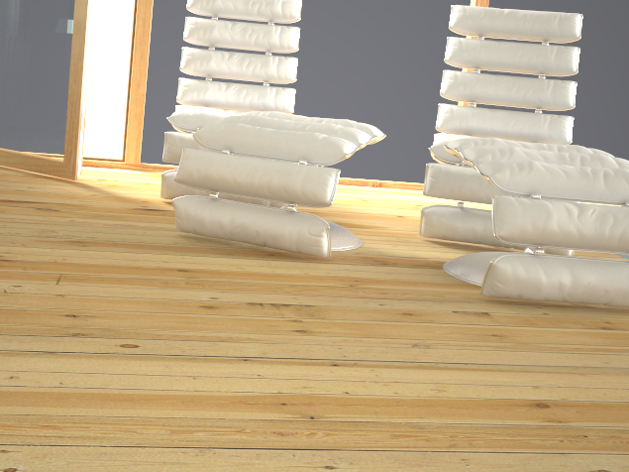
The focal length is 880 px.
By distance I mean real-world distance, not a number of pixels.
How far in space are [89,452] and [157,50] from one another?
355 centimetres

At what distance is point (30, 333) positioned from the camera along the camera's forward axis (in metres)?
1.79

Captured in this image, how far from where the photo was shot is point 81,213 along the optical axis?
10.5 ft

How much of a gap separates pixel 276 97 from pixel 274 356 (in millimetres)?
2501

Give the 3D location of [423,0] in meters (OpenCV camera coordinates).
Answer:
(0.61, -1.31, 4.89)

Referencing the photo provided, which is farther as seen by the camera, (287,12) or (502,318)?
(287,12)

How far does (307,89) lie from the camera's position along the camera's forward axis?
4.82 meters

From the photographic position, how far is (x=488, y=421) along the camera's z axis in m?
1.63

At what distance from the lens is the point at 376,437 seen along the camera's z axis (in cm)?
149

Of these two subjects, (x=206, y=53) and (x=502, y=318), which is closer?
(x=502, y=318)

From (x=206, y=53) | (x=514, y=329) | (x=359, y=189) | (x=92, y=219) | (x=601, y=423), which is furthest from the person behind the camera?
(x=359, y=189)

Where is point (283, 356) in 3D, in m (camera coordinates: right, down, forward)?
(-0.07, 0.25, 1.85)

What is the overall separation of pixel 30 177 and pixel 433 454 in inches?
117

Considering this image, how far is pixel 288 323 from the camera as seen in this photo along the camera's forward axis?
209 centimetres

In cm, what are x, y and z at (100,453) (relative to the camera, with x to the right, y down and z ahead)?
(-32, 32, 130)

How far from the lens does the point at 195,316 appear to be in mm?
2053

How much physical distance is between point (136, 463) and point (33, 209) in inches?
81.9

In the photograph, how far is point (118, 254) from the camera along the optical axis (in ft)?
8.54

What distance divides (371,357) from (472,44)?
2364 mm

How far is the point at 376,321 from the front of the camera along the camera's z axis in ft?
7.21

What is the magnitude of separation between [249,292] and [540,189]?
899mm

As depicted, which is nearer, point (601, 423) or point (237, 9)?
point (601, 423)

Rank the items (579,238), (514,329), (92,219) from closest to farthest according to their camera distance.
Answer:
(514,329), (579,238), (92,219)
